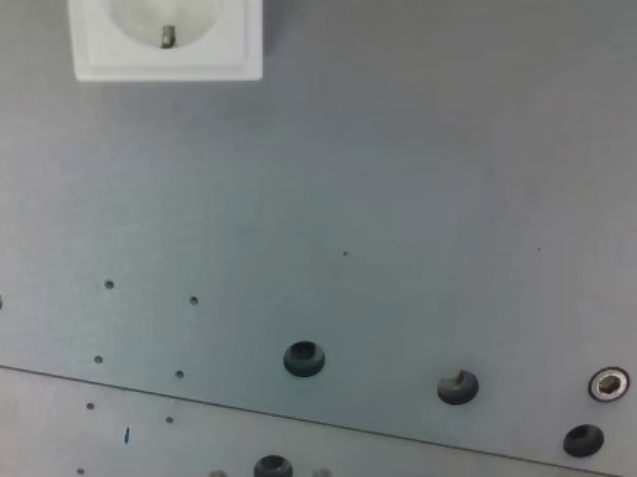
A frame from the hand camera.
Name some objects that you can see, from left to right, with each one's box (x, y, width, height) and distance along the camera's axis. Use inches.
1. white power socket: [69, 0, 194, 82], 11.1 in
2. metal screw: [589, 367, 41, 35], 15.7 in

